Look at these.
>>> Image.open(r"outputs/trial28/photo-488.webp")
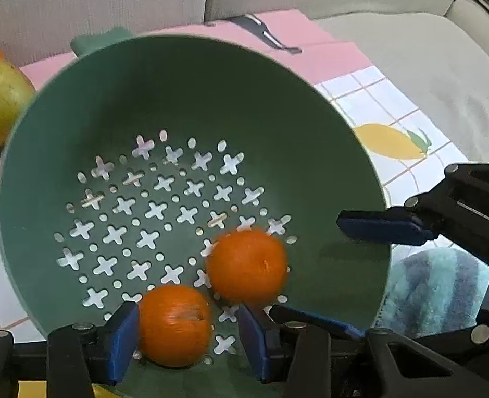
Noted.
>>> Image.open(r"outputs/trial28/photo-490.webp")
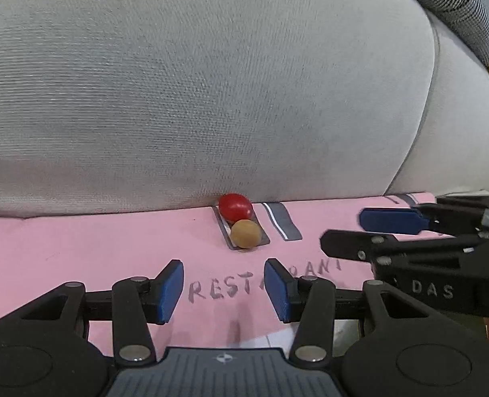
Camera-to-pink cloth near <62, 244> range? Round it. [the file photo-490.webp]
22 centimeters.
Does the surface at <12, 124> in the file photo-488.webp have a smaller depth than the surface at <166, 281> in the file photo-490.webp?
No.
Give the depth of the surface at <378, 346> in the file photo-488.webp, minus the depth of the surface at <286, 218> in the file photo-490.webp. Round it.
-24 centimeters.
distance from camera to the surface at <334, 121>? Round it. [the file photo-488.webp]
23 centimeters.
